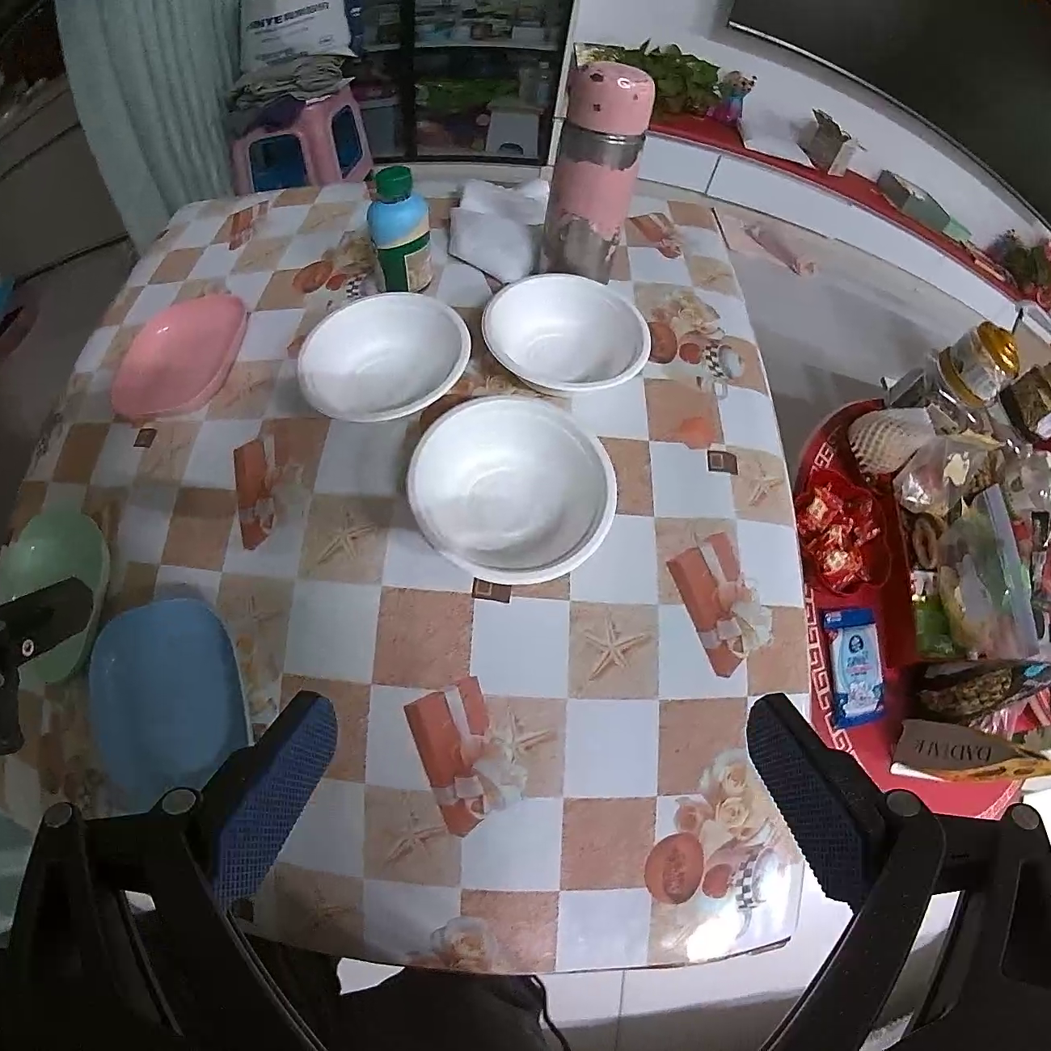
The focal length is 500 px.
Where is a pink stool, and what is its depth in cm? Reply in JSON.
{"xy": [331, 158], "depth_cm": 92.9}
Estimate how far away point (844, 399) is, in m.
1.140
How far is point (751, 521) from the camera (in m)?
0.351
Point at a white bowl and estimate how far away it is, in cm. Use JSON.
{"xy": [511, 491], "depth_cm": 34.6}
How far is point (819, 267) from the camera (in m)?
1.361
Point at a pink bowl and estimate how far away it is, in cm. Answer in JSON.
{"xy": [179, 359], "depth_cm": 35.4}
